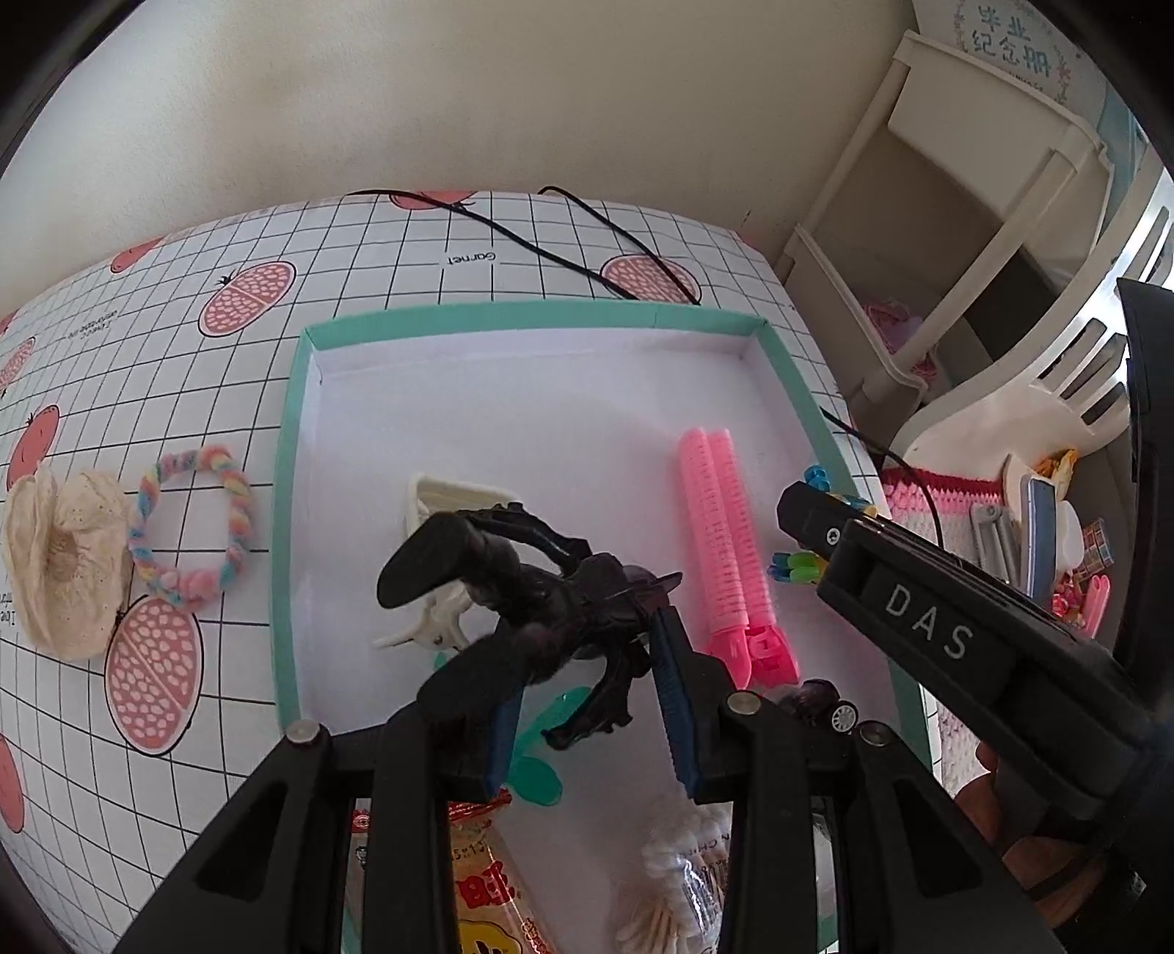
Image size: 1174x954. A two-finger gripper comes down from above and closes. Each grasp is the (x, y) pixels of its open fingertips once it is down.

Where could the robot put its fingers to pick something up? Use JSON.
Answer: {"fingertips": [[379, 592], [445, 686]]}

